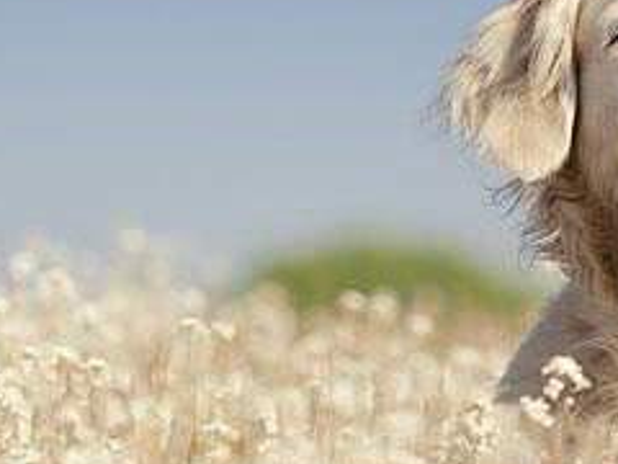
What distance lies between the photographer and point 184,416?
7.13 meters

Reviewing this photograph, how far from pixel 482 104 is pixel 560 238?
0.56 metres

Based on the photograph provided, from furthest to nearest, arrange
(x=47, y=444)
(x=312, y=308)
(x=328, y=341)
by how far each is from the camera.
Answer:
(x=312, y=308) > (x=328, y=341) > (x=47, y=444)

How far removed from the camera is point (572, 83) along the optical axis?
7169 millimetres

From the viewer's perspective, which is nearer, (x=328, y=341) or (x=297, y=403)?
(x=297, y=403)

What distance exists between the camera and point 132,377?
8511 mm

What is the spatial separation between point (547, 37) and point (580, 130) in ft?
1.15

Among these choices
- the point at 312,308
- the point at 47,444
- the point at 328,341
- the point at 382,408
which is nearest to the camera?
the point at 47,444

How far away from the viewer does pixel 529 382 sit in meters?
7.01

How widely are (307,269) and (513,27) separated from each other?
29.7 ft

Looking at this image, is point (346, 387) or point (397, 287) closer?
point (346, 387)

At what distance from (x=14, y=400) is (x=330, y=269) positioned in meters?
10.2

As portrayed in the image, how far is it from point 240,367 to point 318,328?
271cm

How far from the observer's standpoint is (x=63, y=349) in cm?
683

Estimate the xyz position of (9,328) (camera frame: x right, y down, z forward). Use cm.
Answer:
(-119, 38, 940)

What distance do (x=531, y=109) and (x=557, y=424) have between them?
1.74m

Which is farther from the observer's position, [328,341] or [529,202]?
[328,341]

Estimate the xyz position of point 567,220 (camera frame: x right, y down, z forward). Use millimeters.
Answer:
(782, -35, 7083)

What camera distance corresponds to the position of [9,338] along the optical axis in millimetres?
9221

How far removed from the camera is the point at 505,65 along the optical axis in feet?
24.4

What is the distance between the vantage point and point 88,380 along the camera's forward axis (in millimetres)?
7180

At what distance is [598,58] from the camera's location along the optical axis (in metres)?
7.06

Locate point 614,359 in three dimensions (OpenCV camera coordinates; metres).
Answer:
(0.90, 0.37, 6.89)
